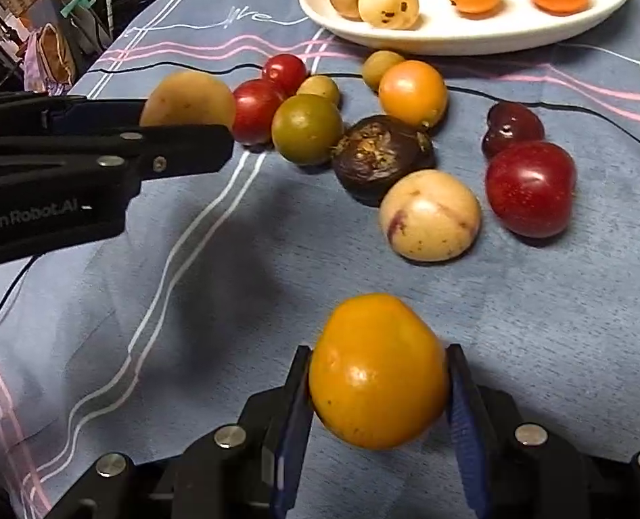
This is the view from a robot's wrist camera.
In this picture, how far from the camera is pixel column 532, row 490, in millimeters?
Approximately 60 mm

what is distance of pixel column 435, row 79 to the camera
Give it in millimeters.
Approximately 190 mm

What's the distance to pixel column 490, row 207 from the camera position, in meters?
Approximately 0.171 m

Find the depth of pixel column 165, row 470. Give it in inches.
Approximately 3.0 in

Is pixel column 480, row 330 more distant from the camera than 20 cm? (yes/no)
No

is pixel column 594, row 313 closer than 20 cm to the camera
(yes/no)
Yes

